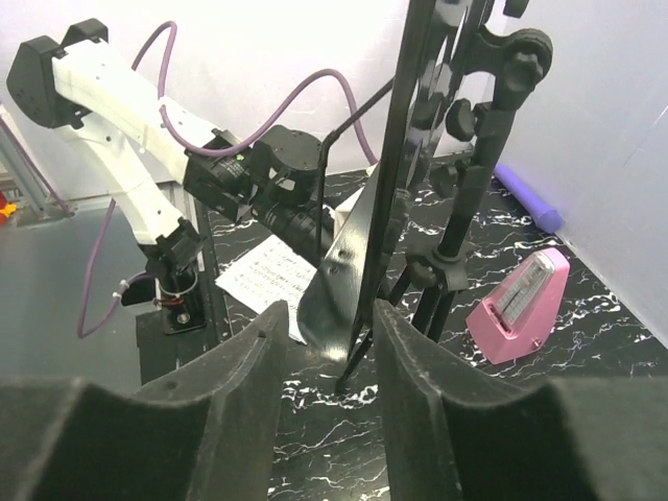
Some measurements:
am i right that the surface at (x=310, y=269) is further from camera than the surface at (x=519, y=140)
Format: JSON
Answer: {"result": false}
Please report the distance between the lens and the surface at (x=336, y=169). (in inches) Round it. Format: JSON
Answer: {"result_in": 40}
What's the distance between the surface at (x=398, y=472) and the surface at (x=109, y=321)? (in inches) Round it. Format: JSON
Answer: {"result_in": 28}
